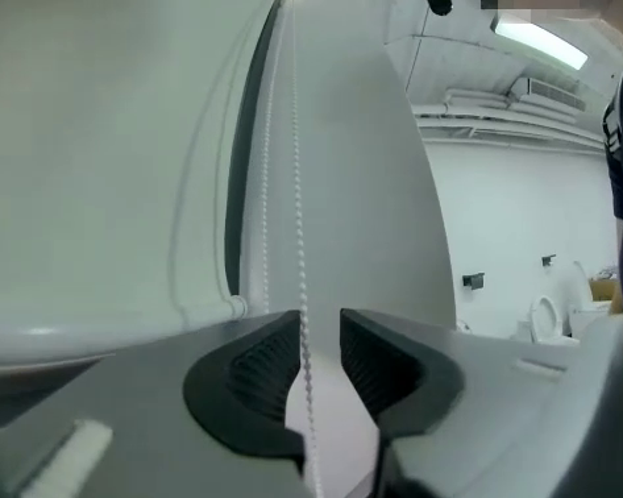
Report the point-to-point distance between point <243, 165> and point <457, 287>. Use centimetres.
around 207.1 centimetres
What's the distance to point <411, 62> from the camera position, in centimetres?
around 108.5 centimetres
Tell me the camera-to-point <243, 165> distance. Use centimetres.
around 22.7 centimetres
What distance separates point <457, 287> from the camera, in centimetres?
around 161.8 centimetres
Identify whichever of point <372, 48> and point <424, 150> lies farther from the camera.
point <372, 48>
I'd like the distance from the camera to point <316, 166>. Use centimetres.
around 22.3 centimetres
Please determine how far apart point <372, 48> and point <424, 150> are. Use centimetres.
around 24.1 centimetres
